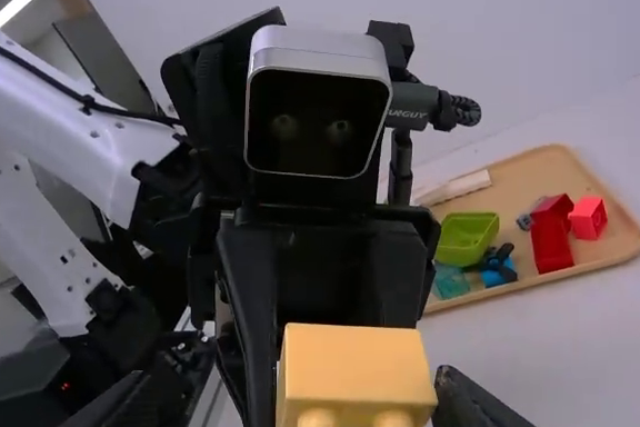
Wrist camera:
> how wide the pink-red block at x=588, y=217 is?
~1.5 inches
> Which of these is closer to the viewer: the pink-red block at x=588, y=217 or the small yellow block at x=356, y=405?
the small yellow block
